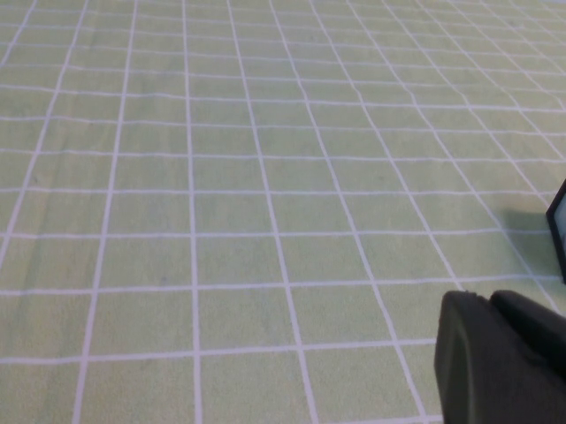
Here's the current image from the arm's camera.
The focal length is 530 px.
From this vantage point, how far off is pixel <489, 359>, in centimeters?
6.7 centimeters
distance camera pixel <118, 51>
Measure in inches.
18.2 inches
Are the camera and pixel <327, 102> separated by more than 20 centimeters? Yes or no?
yes
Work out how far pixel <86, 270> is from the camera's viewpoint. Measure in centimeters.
28.0 centimeters
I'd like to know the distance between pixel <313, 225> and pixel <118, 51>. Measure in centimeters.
25.6 centimeters
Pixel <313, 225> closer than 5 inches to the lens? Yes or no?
no
